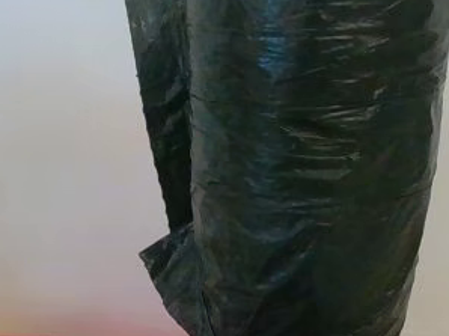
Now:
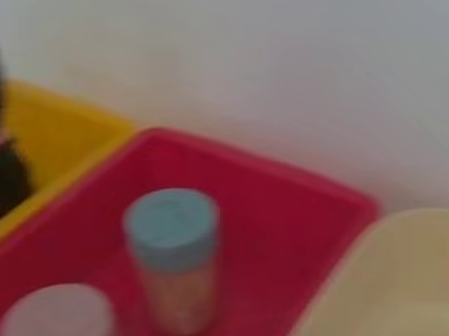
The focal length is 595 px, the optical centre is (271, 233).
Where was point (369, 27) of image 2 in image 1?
hidden
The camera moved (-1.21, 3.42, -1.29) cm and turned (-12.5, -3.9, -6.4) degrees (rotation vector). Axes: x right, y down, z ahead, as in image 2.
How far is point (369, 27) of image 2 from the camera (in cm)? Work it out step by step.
Match in image 1: hidden, so can't triangulate
Depth by eye ≈ 35.0 cm
